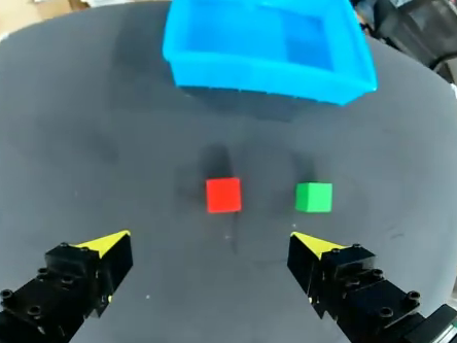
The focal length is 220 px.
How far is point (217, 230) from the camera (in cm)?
22.0
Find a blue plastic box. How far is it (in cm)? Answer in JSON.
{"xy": [249, 27], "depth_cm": 25.7}
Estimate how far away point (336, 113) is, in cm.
24.8
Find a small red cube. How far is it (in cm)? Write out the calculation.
Position in the image: (224, 192)
Opposite edges: (222, 178), (224, 213)
Apparent size = √((224 - 222)² + (213 - 178)²) = 35 px
Physical size ≈ 3.3 cm
Distance from the camera = focal length × physical size / apparent size = 220 × 3.3 / 35 = 20.7 cm
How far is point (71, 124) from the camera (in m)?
0.22
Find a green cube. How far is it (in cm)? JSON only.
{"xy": [314, 197], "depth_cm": 20.2}
